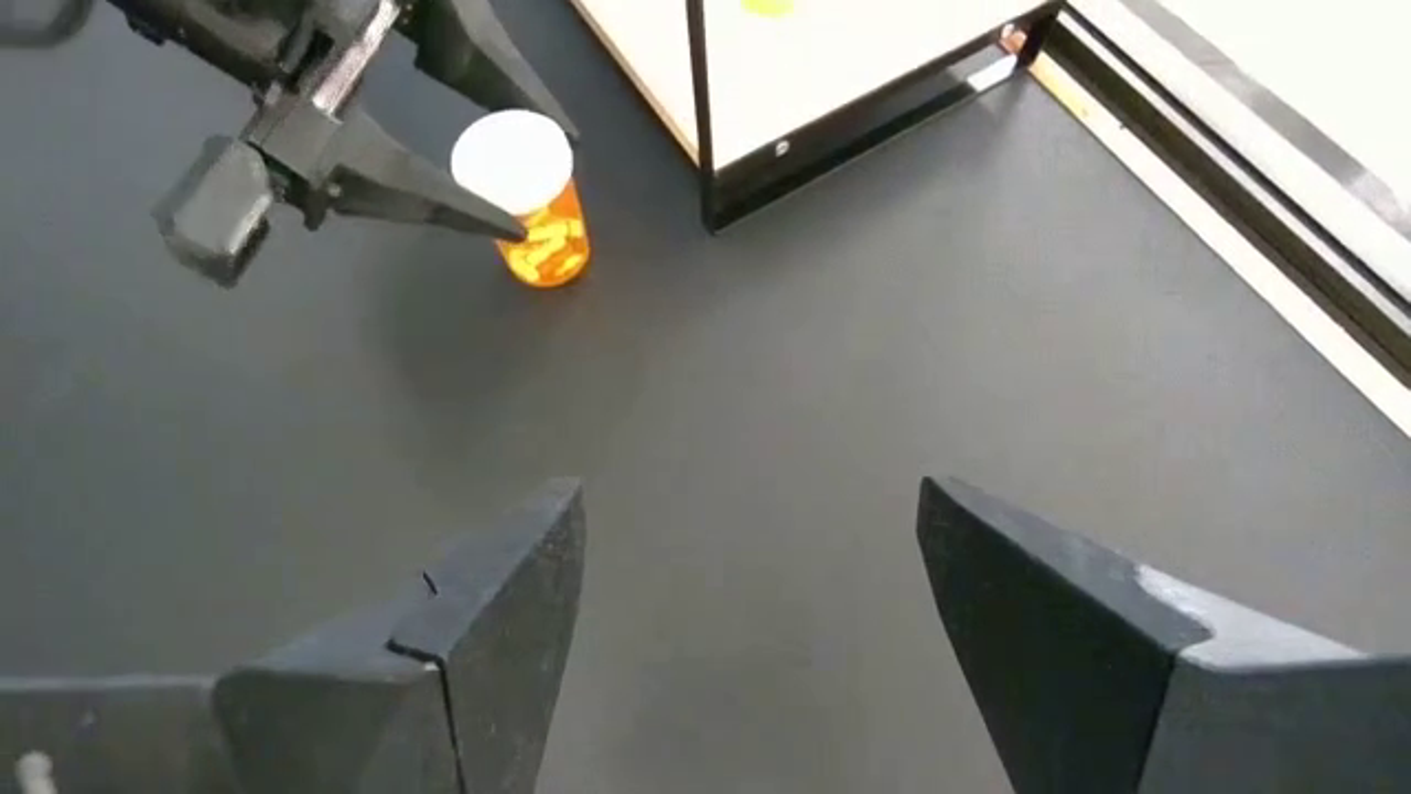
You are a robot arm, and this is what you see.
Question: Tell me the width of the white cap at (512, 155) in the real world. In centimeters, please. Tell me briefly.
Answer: Around 5 centimeters across.

